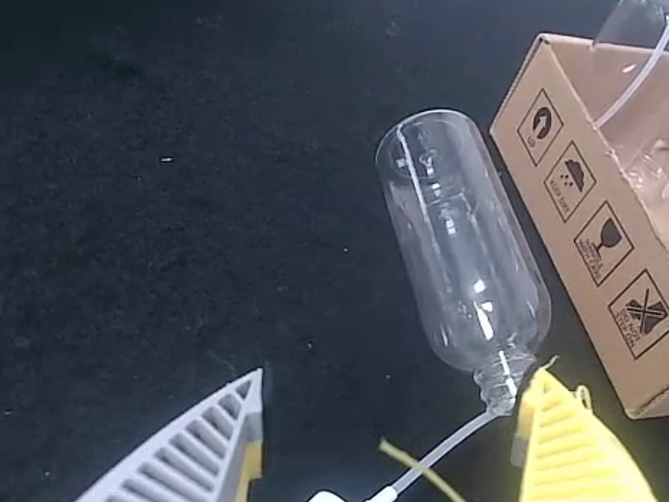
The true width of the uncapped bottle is four centimetres.
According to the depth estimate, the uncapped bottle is twenty-two centimetres from the camera.
